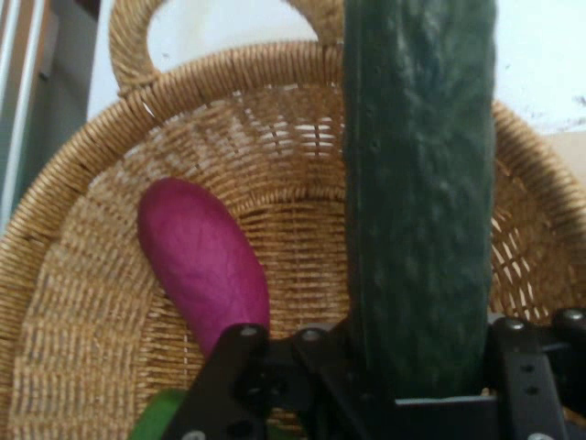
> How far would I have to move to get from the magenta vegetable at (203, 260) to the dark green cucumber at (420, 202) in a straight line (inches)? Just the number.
5.9
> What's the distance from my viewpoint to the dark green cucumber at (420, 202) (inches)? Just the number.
4.5
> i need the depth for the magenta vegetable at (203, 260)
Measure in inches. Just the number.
9.7
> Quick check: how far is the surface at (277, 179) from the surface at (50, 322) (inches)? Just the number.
5.1
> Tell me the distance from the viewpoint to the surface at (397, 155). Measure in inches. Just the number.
4.5
